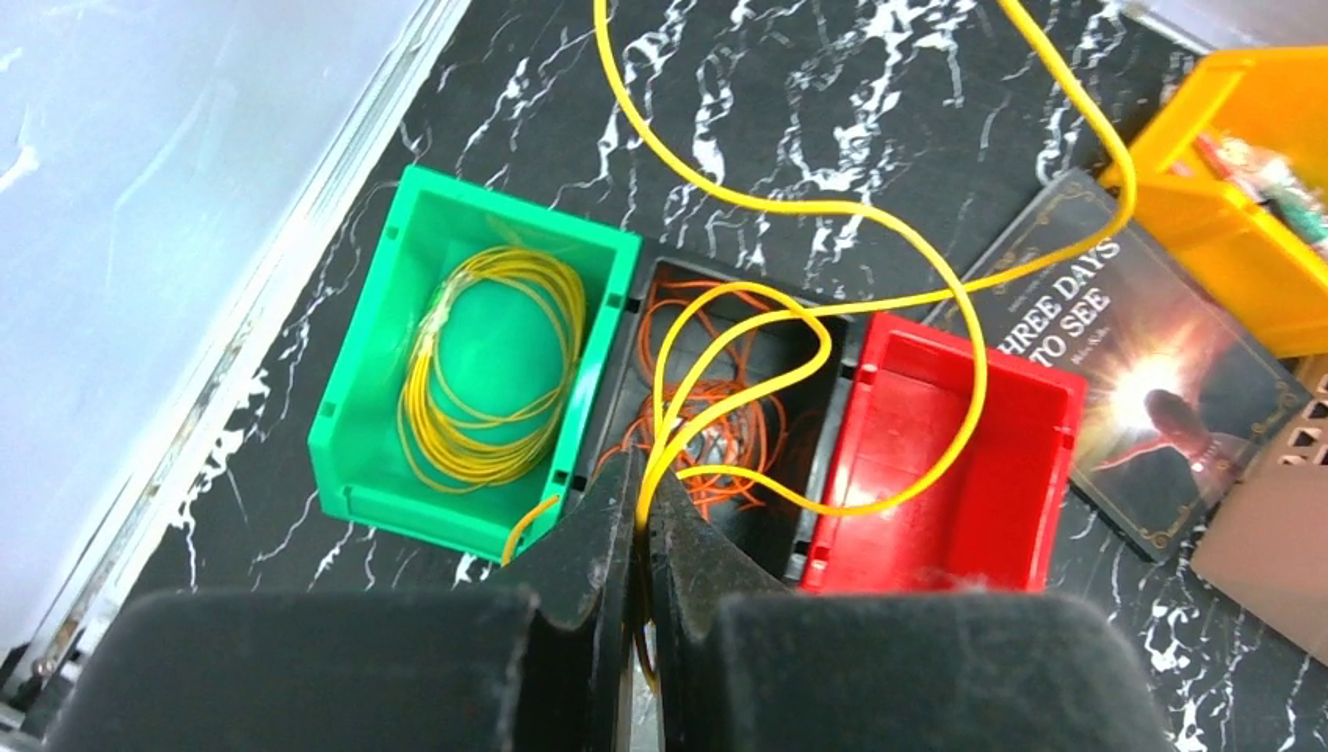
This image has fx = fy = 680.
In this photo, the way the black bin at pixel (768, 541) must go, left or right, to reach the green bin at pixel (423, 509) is left.
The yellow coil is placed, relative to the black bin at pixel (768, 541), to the left in this shot.
